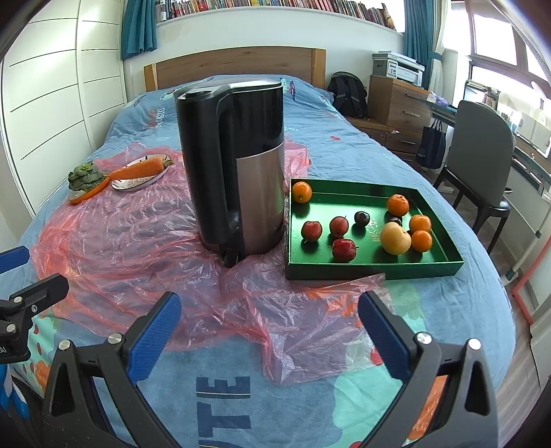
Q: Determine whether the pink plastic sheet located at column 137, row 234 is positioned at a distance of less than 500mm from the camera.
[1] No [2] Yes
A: 2
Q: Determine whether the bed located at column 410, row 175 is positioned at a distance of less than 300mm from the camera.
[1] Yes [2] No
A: 2
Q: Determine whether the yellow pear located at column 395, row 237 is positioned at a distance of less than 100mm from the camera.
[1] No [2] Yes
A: 1
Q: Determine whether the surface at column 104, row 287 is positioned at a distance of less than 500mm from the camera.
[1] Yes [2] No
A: 1
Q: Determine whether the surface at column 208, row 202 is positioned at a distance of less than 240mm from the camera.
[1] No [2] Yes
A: 2
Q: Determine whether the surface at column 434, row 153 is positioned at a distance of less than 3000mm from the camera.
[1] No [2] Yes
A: 2
